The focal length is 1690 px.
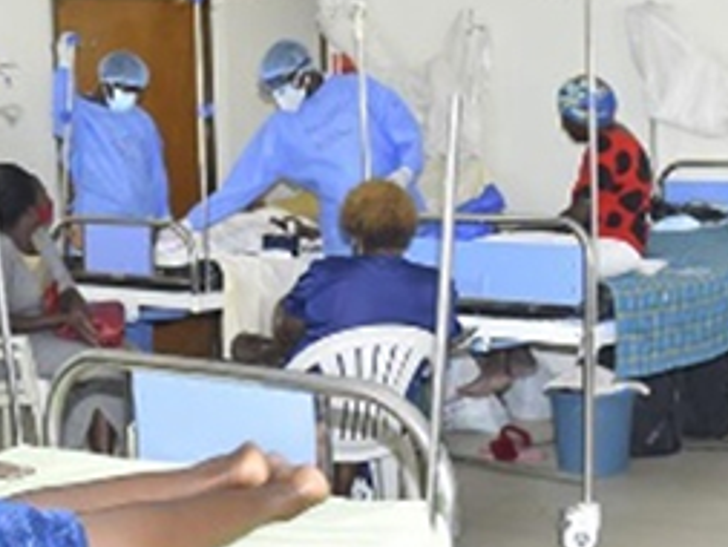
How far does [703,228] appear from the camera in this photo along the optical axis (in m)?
6.16

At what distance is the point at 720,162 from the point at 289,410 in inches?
174

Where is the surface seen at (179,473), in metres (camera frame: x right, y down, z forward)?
(-0.26, 0.28, 2.33)

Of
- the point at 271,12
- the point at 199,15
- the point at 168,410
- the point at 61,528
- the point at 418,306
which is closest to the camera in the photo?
the point at 61,528

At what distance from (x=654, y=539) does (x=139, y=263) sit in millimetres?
1935

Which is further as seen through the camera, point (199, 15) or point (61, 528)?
point (199, 15)

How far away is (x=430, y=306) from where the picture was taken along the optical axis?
442cm

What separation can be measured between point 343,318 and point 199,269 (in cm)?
118

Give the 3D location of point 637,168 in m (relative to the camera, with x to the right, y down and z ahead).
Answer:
(0.85, -0.32, 5.47)

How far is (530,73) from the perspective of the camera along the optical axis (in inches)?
295

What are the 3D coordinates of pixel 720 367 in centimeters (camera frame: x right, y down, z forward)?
(130, 35, 641)

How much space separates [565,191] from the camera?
24.3 feet

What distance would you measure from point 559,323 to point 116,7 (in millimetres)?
4506

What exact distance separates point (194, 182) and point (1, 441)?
2913 mm

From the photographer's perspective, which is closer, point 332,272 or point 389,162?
point 332,272

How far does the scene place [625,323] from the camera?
15.9 feet

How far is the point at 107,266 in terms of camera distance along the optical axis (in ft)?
19.1

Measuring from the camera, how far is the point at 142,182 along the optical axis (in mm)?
6692

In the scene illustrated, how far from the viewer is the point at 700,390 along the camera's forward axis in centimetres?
638

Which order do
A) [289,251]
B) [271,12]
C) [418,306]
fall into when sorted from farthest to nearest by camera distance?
1. [271,12]
2. [289,251]
3. [418,306]

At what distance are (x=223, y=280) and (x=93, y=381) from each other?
0.75 meters

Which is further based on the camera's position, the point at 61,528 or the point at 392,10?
the point at 392,10

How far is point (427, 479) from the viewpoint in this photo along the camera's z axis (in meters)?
2.60
